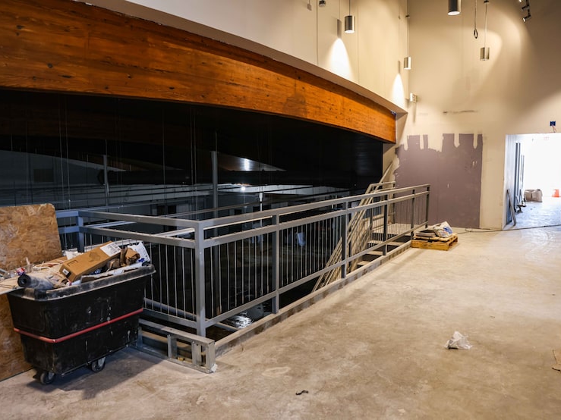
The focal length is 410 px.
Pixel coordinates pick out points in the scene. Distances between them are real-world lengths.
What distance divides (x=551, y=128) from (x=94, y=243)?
9.58m

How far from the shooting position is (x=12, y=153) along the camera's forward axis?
21.1 ft

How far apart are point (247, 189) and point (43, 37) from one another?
10.5 meters

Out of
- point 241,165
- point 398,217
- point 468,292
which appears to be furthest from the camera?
point 241,165

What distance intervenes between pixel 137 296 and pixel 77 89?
1.93 m

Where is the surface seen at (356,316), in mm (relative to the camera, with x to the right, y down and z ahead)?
(772, 1083, 4167)

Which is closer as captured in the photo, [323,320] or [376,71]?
[323,320]

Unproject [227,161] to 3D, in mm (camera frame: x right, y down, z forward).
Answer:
(-1690, -1537, 13157)

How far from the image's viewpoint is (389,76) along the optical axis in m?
8.99

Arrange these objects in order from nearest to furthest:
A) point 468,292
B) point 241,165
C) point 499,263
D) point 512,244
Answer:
point 468,292 → point 499,263 → point 512,244 → point 241,165

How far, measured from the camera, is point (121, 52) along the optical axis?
12.9ft

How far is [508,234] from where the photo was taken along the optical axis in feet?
30.2

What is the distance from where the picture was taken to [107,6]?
3.68m

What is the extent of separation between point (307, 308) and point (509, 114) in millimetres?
7884

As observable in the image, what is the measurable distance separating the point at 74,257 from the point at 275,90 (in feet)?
12.3

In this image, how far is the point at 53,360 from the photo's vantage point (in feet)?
8.71

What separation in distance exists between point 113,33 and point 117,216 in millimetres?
1748

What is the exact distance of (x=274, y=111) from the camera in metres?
5.80

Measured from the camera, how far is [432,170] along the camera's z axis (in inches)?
406

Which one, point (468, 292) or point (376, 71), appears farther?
point (376, 71)

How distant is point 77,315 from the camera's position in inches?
108

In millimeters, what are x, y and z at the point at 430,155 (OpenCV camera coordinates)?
(3803, -1373, 10340)

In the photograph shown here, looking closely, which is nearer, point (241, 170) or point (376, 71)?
point (376, 71)
